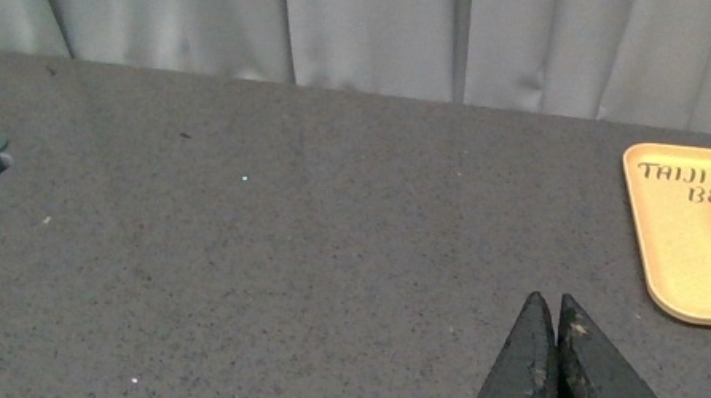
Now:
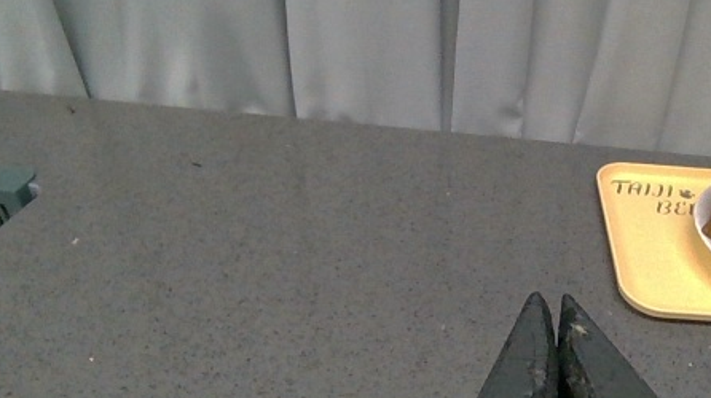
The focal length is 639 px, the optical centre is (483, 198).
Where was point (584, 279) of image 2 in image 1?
[608, 276]
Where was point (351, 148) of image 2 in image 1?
[354, 121]
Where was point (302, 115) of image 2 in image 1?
[301, 82]
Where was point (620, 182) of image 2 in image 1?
[648, 165]
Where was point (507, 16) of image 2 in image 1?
out of view
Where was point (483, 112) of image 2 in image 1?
[499, 83]
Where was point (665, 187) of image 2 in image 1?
[698, 171]
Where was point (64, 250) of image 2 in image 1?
[34, 230]
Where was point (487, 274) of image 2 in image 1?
[501, 268]
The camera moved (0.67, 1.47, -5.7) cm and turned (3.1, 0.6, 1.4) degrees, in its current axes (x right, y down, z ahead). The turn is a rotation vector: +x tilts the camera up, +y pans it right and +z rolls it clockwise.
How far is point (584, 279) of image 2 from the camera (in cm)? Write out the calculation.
Match in image 1: (608, 276)
Lens distortion: small
With the camera's turn undone = (608, 276) rotated by (-3.1, -0.6, -1.4) degrees = (604, 308)
Parallax in y = 308 - 279 = 29 px
Pixels from centre = 308 - 198 = 110 px
Depth = (focal length * move down - pixels from centre * move ahead) / parallax = (639 * 1.47 - 110 * (-5.7)) / 29 = (939.33 - (-627)) / 29 = 1566.33 / 29 = 54.0 cm
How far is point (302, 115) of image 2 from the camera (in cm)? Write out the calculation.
Match in image 1: (301, 82)
Lens distortion: small
With the camera's turn undone = (301, 82) rotated by (-3.1, -0.6, -1.4) degrees = (293, 122)
Parallax in x = 293 - 302 = -9 px, too small to triangulate
Depth ~ 75.8 cm
